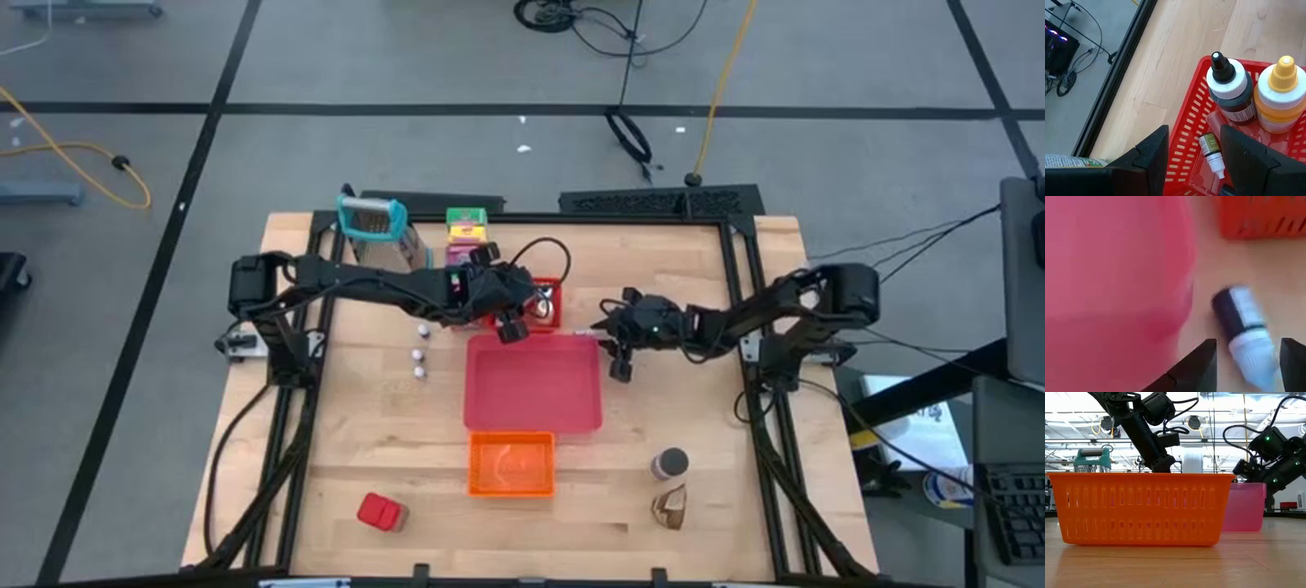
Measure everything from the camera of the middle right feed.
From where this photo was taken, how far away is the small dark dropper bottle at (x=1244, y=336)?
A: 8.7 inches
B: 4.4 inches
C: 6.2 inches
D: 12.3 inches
B
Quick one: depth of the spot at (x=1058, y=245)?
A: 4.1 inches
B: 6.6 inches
B
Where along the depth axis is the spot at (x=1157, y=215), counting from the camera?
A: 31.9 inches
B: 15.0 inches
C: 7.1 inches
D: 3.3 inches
C
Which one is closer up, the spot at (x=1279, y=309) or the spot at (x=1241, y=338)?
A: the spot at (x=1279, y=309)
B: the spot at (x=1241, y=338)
B
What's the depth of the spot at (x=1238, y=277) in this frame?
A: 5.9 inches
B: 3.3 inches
A
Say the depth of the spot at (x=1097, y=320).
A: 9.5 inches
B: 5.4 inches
B
